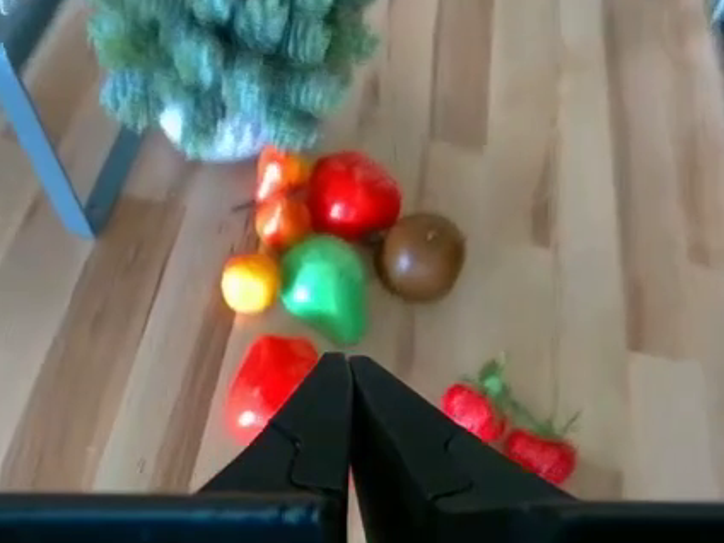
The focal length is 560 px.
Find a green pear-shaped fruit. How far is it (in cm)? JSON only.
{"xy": [321, 296], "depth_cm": 28.8}
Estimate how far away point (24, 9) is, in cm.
19.8
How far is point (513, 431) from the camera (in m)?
0.272
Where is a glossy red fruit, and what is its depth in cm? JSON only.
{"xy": [352, 200], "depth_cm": 31.0}
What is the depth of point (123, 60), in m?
0.247
